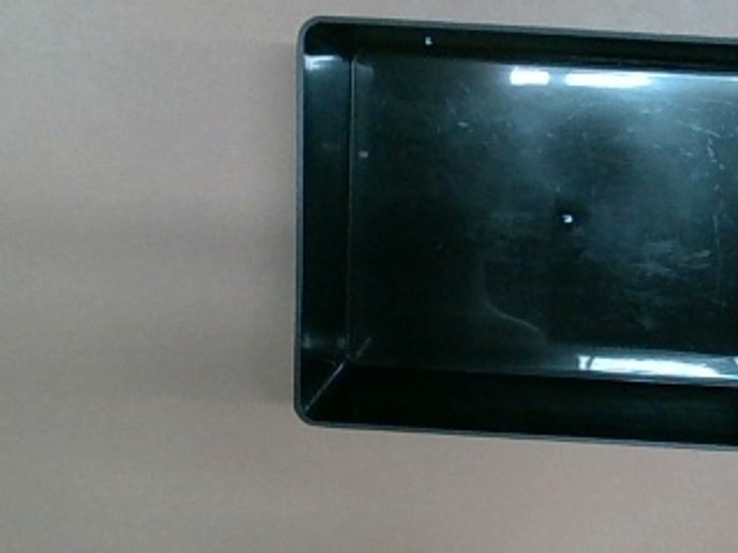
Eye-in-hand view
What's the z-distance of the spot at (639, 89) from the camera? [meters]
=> It's roughly 0.572m from the lens.
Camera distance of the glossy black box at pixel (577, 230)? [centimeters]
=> The depth is 59.9cm.
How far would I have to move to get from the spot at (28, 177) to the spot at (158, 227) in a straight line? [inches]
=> My estimate is 3.8in.
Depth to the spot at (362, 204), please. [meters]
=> Around 0.625m.
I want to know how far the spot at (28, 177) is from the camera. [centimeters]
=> It's 66.8cm away.
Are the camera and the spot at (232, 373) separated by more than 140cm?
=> No
